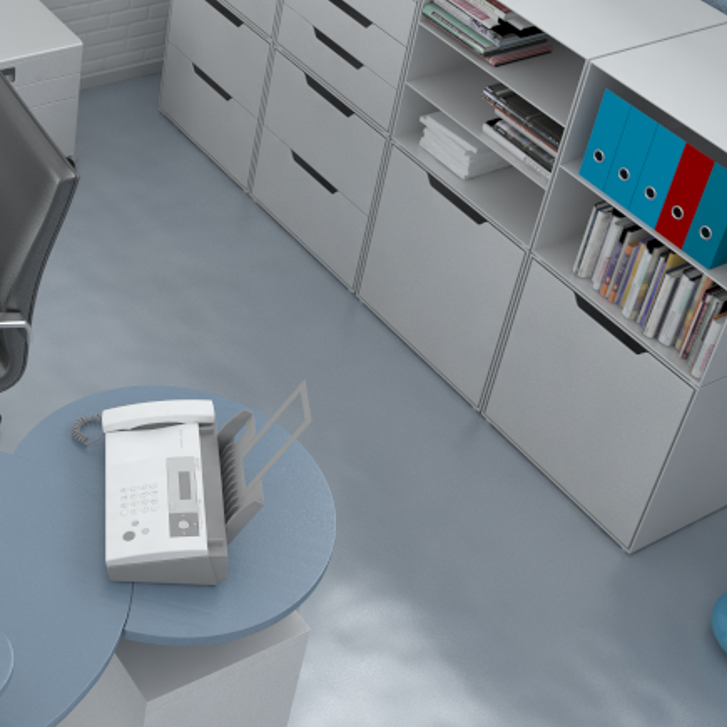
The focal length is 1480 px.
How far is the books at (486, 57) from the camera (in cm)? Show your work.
Edges: (423, 26), (553, 50)
Real size ≈ 34.9 cm
Apparent size = √((553 - 423)² + (50 - 26)²) = 132 px
Distance from the camera = focal length · real size / apparent size = 1480 · 34.9 / 132 = 391.3 cm
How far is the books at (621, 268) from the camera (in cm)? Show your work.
Edges: (638, 228), (609, 299)
Real size ≈ 19.0 cm
Apparent size = √((638 - 609)² + (299 - 228)²) = 77 px
Distance from the camera = focal length · real size / apparent size = 1480 · 19.0 / 77 = 365.2 cm
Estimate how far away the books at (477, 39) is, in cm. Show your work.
Edges: (422, 12), (551, 45)
Real size ≈ 35.3 cm
Apparent size = √((551 - 422)² + (45 - 12)²) = 133 px
Distance from the camera = focal length · real size / apparent size = 1480 · 35.3 / 133 = 392.8 cm
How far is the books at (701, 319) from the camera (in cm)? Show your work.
Edges: (726, 291), (682, 358)
Real size ≈ 18.8 cm
Apparent size = √((726 - 682)² + (358 - 291)²) = 80 px
Distance from the camera = focal length · real size / apparent size = 1480 · 18.8 / 80 = 347.8 cm
